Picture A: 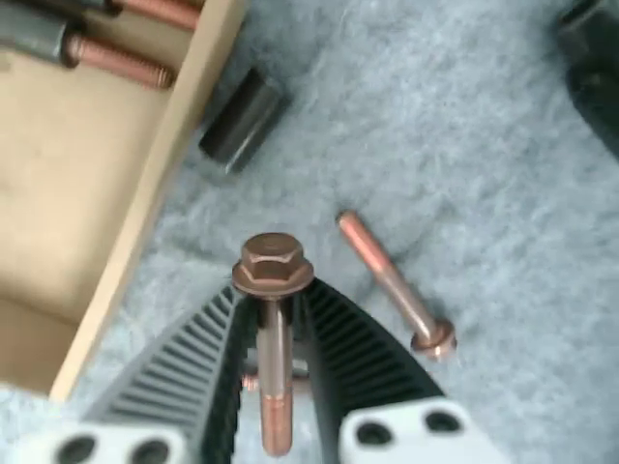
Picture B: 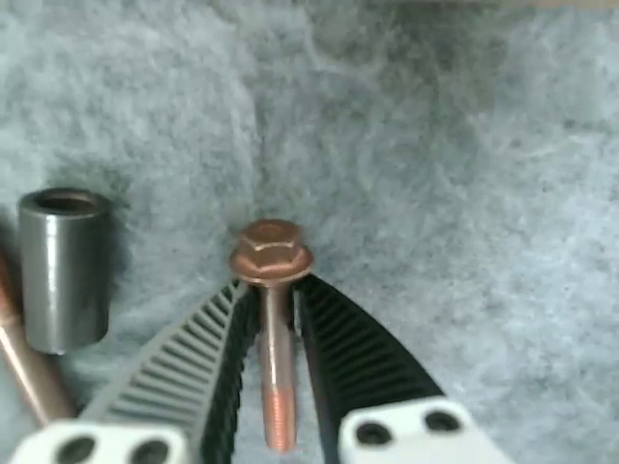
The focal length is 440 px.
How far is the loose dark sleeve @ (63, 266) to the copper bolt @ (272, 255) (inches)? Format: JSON {"result_in": 2.0}
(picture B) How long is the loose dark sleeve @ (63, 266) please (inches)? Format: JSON {"result_in": 1.7}
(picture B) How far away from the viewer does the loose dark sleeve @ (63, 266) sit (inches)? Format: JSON {"result_in": 4.2}
